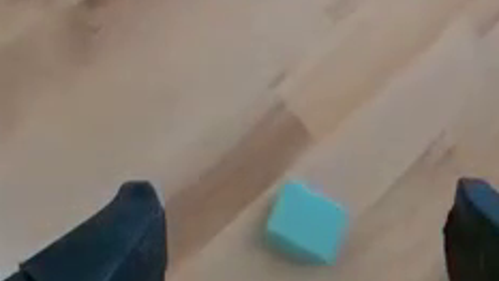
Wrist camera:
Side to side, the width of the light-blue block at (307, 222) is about 0.038 m.
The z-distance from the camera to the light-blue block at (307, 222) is 0.334 m.
